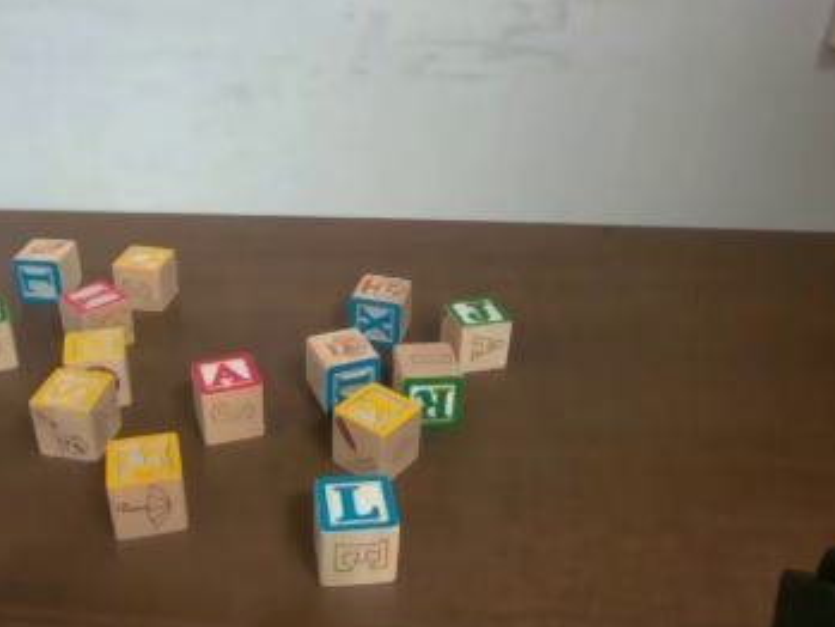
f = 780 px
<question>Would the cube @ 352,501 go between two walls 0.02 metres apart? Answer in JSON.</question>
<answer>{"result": false}</answer>
